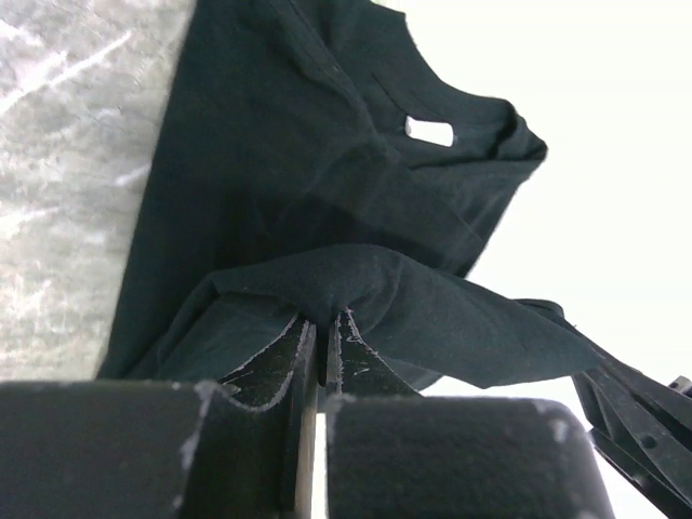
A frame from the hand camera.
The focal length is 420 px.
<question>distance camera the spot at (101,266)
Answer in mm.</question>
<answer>approximately 188mm</answer>
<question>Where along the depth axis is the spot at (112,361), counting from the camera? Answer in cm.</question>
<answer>approximately 21.5cm</answer>
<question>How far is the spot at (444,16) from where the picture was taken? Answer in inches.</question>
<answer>approximately 9.0in</answer>
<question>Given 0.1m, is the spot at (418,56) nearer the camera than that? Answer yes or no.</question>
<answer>no</answer>
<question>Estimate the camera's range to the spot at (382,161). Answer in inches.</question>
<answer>approximately 9.9in</answer>
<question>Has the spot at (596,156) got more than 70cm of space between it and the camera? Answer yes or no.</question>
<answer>no</answer>
